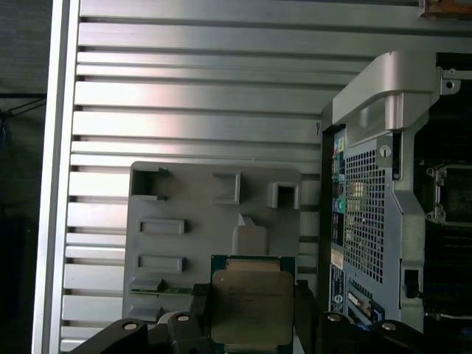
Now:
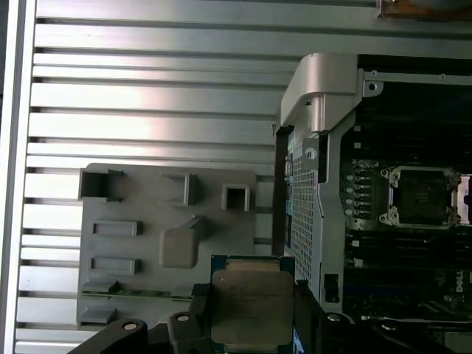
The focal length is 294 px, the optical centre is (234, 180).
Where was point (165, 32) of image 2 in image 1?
[209, 31]
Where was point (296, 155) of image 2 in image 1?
[351, 153]
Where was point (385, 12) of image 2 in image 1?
[428, 11]
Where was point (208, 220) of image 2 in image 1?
[255, 218]
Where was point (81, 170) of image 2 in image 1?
[131, 168]
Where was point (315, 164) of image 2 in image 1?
[389, 162]
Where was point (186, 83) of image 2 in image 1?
[231, 82]
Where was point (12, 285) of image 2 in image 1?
[57, 283]
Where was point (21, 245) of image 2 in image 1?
[66, 244]
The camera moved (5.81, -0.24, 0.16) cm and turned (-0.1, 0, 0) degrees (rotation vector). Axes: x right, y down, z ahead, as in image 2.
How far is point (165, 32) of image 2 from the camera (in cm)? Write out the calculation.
Match in image 1: (209, 31)
Lens distortion: small
Without the rotation = (209, 31) rotated by (0.1, 0, 0) degrees = (209, 30)
Disparity in x = 209 − 165 = 44 px
Pixels from centre = 209 − 234 = -25 px
Depth = (focal length × move right − pixels from centre × move ahead) ÷ disparity = (294 × 5.81 − (-25) × 0.16) ÷ 44 = (1708.14 − (-4)) ÷ 44 = 1712.14 ÷ 44 = 38.9 cm
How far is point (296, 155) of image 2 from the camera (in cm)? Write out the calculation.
Match in image 1: (351, 153)
Lens distortion: small
Without the rotation = (351, 153) rotated by (0.1, 0, 0) degrees = (351, 152)
Disparity in x = 351 − 296 = 55 px
Pixels from centre = 351 − 234 = 117 px
Depth = (focal length × move right − pixels from centre × move ahead) ÷ disparity = (294 × 5.81 − 117 × 0.16) ÷ 55 = (1708.14 − 18.72) ÷ 55 = 1689.42 ÷ 55 = 30.7 cm
